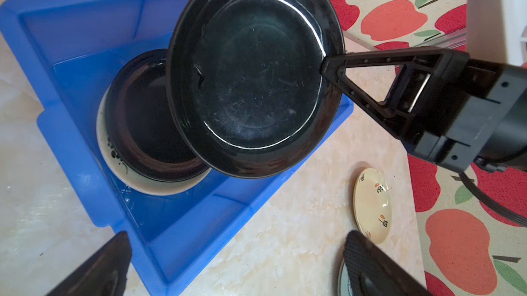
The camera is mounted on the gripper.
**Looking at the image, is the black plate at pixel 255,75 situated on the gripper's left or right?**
Right.

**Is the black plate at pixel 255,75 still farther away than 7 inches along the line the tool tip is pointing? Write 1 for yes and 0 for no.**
0

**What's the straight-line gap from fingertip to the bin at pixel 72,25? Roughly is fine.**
9 inches.

